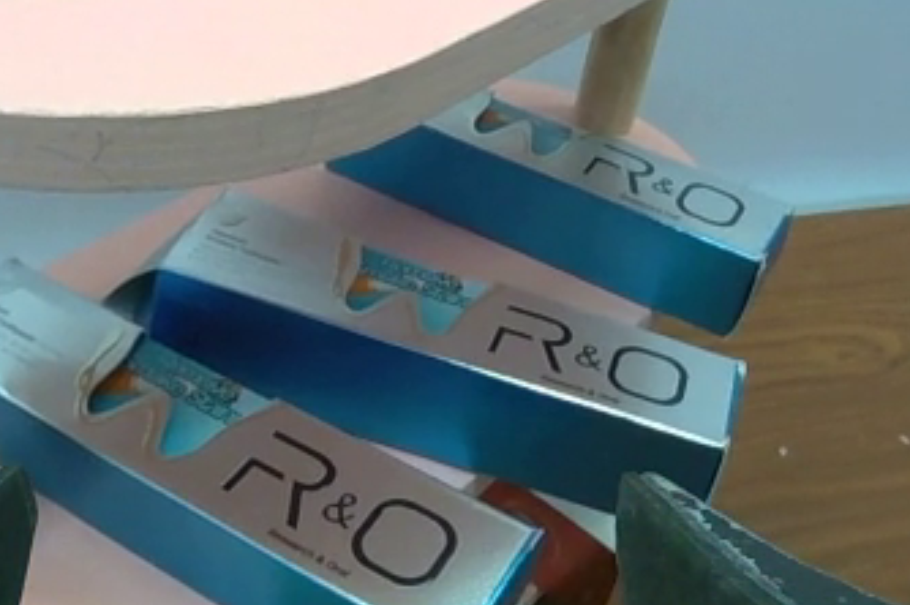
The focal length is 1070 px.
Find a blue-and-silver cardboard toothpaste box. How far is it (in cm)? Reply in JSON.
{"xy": [358, 560], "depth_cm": 26.6}
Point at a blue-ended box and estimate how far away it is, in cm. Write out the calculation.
Location: (491, 380)
Endpoints: (153, 265), (724, 458)
Size in pixels = sqrt((724 - 153)^2 + (458 - 265)^2) = 603 px
Actual size: about 18.7 cm
Depth = focal length * actual size / size in pixels = 1070 * 18.7 / 603 = 33.2 cm
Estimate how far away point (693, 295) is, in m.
0.401
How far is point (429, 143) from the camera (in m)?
0.429
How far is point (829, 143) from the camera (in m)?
0.855
